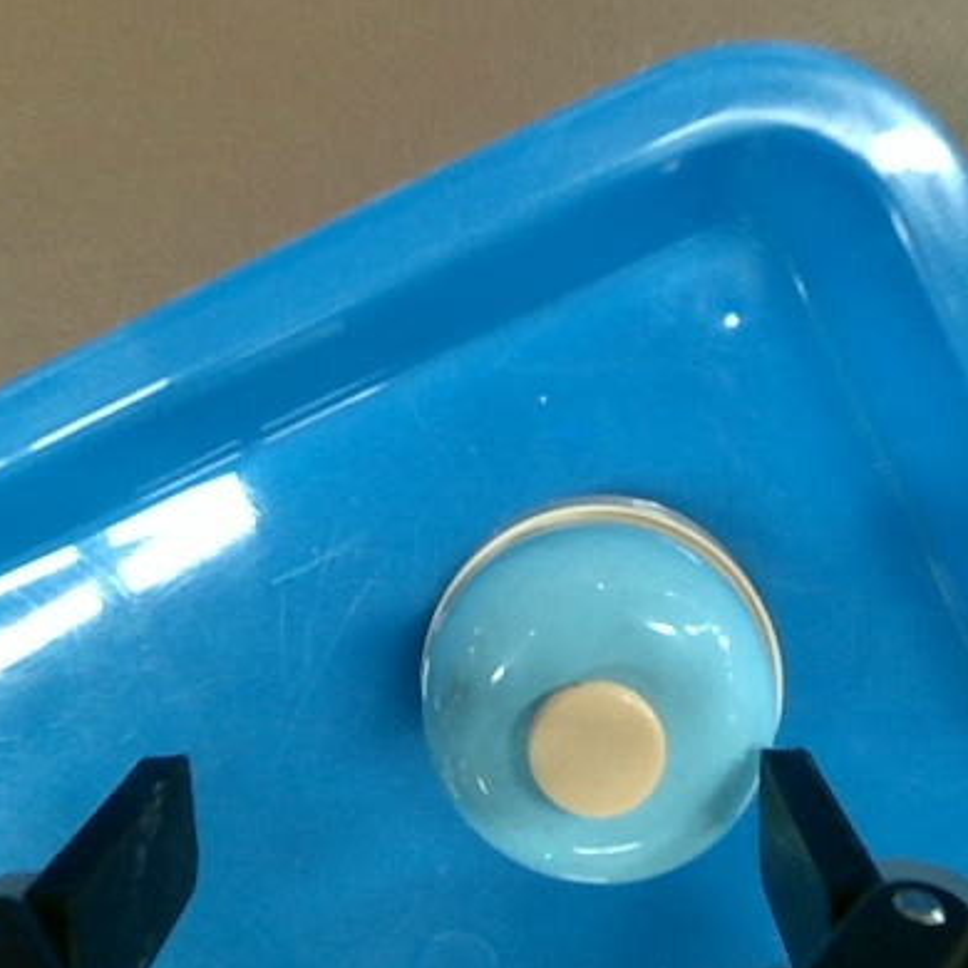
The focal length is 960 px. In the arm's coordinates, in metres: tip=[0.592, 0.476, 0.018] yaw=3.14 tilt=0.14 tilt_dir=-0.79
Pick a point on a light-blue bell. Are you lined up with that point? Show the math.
Light-blue bell: at (599, 726)
Spot straight below the gripper: (476, 770)
Gap right in the picture ≈ 0.022 m
Gap up in the picture ≈ 0.015 m
Picture right, in the arm's axes = (cos(yaw), sin(yaw)) = (cos(3.14), sin(3.14)) = (-1.000, 0.002)
Picture up, in the arm's axes = (-sin(yaw), cos(yaw)) = (-0.002, -1.000)
Move = gap right × picture right + gap up × picture up = 0.022 × (-1.000, 0.002) + 0.015 × (-0.002, -1.000) = (-0.022, -0.015) m
Target = tip + move = (0.592, 0.476) + (-0.022, -0.015) = (0.570, 0.461) m
Distance to move = √((-0.022)² + (-0.015)²) = 0.027 m
Lined up (within 0.02 m)? 0.027 ≥ 0.02, so no
